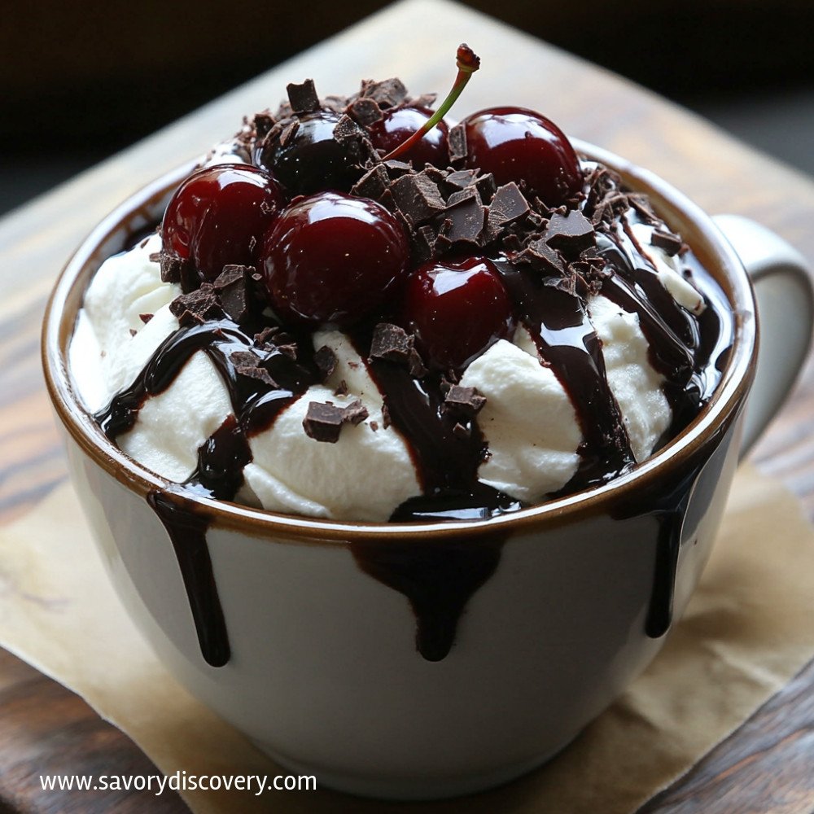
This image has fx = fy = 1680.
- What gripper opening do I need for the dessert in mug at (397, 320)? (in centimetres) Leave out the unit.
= 9.8
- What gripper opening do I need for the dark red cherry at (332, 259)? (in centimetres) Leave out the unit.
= 2.2
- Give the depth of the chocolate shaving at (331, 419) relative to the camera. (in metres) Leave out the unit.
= 0.238
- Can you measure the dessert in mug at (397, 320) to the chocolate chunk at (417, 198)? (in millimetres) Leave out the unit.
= 21
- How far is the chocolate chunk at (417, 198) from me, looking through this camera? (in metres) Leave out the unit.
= 0.261
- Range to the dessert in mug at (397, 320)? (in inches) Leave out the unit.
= 10.0
